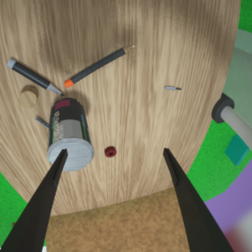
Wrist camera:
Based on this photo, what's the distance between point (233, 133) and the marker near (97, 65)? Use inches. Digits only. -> 109.9
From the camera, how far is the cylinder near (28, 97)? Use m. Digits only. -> 0.228
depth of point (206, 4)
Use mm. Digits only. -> 237
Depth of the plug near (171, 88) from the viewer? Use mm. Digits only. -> 331
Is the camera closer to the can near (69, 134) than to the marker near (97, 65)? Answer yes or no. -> Yes.
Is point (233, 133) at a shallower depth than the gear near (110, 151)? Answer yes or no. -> No.
